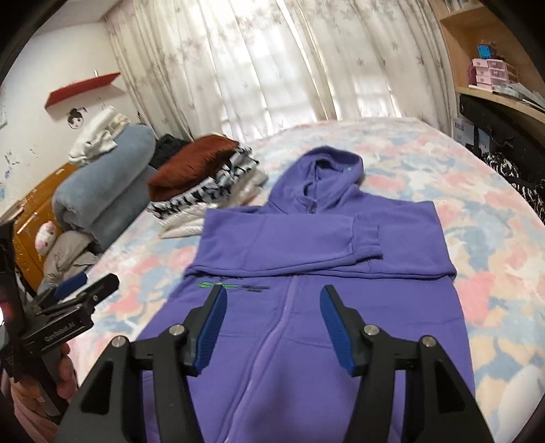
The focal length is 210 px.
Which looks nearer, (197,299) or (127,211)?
(197,299)

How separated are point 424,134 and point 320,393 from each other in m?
0.948

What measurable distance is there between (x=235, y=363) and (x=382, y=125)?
110.8cm

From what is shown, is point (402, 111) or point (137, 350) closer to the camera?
point (137, 350)

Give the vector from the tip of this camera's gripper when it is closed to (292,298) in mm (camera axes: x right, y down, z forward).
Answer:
(27, 56, 165)

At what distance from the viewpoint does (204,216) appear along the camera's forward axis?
1.649 feet

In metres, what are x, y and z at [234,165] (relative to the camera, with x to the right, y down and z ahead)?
(-0.106, -0.189, 0.541)

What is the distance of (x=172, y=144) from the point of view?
125.9 cm

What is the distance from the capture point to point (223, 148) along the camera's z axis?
1.695 ft

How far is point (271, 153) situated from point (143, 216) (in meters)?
0.651

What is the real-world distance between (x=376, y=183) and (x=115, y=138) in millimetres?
1108

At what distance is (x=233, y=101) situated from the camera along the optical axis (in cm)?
122.4

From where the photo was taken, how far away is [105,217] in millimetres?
699

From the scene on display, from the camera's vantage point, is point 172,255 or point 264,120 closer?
point 172,255

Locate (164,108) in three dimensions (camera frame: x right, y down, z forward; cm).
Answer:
(-87.0, -100.3, 126.8)

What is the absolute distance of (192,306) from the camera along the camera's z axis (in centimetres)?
32.5

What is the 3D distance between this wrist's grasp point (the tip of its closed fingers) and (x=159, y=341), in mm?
79

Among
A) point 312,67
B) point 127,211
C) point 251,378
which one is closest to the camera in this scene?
point 251,378

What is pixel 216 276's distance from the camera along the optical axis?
0.379 meters

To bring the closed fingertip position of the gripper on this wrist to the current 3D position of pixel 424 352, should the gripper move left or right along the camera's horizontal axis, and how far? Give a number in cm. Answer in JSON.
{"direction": "right", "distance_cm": 5.6}

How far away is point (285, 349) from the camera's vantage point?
8.81 inches

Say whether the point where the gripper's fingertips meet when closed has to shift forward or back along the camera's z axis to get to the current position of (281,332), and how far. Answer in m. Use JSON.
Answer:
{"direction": "forward", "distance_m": 0.118}

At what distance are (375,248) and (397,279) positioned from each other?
6.9cm

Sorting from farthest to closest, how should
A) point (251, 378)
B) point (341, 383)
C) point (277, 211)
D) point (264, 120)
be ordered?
point (264, 120)
point (277, 211)
point (251, 378)
point (341, 383)

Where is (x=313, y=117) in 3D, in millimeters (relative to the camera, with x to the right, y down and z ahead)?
(269, -781, 1211)

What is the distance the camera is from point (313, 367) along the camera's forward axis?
195 mm

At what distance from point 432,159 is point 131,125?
1.335 meters
